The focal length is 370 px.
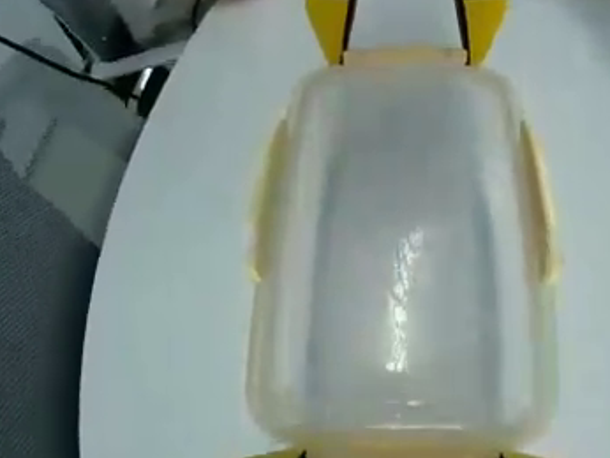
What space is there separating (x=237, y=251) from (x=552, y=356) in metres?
0.21

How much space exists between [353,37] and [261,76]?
0.10 m

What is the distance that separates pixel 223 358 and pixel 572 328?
22.0 centimetres

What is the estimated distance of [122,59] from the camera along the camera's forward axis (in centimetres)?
62.0

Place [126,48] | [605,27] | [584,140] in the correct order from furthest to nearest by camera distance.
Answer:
[126,48]
[605,27]
[584,140]

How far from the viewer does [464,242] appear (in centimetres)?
17.5

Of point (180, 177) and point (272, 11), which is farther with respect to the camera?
point (272, 11)

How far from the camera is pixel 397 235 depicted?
18.5 centimetres

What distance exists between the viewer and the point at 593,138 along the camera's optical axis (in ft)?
0.77

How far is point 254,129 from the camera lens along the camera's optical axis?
305mm

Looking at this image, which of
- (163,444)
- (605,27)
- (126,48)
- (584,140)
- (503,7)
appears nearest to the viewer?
(503,7)

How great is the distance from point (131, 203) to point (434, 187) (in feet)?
0.82

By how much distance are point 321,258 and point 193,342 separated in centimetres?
11.2

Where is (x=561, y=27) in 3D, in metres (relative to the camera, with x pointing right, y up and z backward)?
(0.265, 0.249, -0.308)

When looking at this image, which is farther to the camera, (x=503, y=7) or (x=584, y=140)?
(x=584, y=140)

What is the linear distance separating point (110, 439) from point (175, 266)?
0.14m

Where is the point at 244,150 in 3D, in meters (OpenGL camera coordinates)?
(-0.050, 0.064, -0.297)

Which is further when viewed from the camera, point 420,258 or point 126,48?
point 126,48

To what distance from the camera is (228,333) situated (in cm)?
23.1

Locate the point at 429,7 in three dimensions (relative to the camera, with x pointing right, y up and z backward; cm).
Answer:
(11.8, 25.2, -34.9)

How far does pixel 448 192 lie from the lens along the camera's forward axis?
189mm

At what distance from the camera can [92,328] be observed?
264 mm

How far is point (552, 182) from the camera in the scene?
22.4 centimetres
